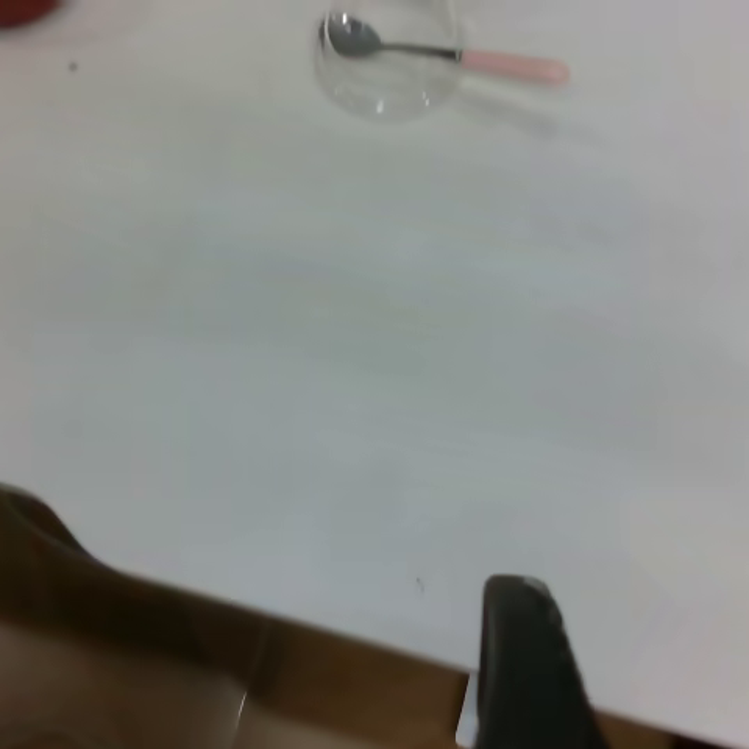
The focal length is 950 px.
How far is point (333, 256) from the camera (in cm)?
50.8
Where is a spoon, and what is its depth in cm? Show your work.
Location: (350, 35)
Edge pixels: (322, 29), (563, 83)
Span in the image = sqrt((563 - 322)^2 + (83 - 29)^2) = 247 px
Actual span ≈ 14.1 cm
Depth = focal length * actual span / span in the image = 950 * 14.1 / 247 = 54.2 cm
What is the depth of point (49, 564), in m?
1.196
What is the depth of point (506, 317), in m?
0.493
